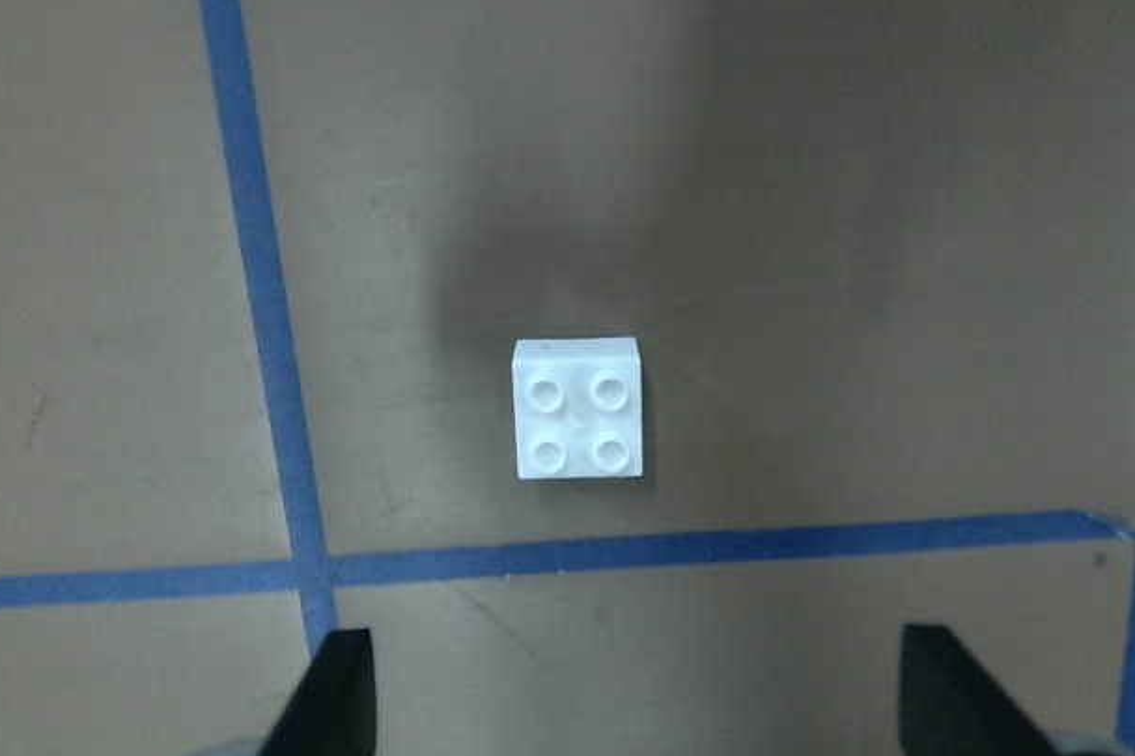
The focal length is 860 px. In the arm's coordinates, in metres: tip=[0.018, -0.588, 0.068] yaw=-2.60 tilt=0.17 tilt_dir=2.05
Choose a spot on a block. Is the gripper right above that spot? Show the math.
Block: at (575, 387)
Going straight down, the gripper lands at: (625, 485)
Error right in the image ≈ -0.012 m
Error up in the image ≈ 0.026 m
Image right, in the arm's axes = (cos(yaw), sin(yaw)) = (cos(-2.60), sin(-2.60)) = (-0.857, -0.516)
Image up, in the arm's axes = (-sin(yaw), cos(yaw)) = (0.516, -0.857)
Move = error right × image right + error up × image up = -0.012 × (-0.857, -0.516) + 0.026 × (0.516, -0.857) = (0.024, -0.016) m
Goal = tip + move = (0.018, -0.588) + (0.024, -0.016) = (0.042, -0.604) m
Distance to move = √(0.024² + (-0.016)²) = 0.029 m
Lined up (within 0.02 m)? 0.029 ≥ 0.02, so no
